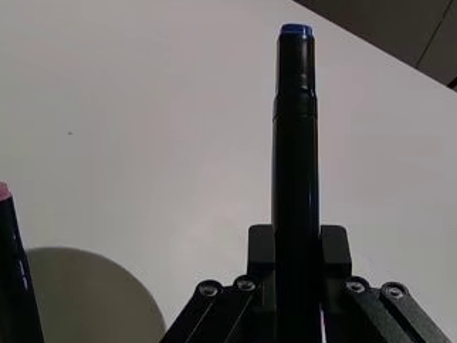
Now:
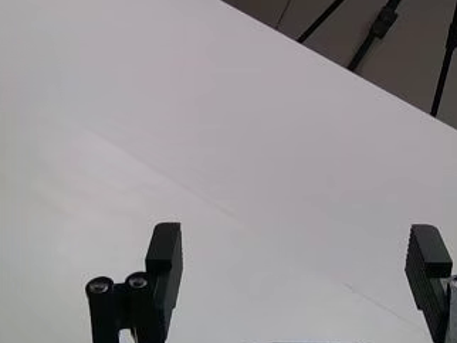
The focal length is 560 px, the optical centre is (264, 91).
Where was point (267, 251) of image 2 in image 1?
out of view
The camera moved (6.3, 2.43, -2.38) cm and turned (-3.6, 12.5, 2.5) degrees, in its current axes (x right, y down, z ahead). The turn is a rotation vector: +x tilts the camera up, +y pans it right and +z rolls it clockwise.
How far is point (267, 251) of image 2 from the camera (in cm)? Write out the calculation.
Match in image 1: out of view, so can't triangulate
Depth by eye ≈ 44.6 cm
